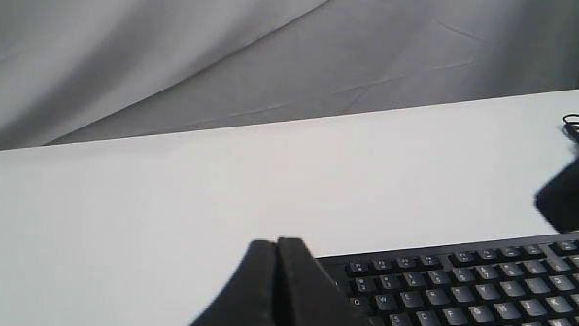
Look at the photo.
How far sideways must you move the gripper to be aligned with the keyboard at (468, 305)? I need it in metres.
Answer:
0.138 m right.
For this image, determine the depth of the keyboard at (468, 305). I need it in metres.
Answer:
~0.342 m.
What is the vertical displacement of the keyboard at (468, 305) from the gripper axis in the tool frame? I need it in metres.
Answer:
0.141 m down.
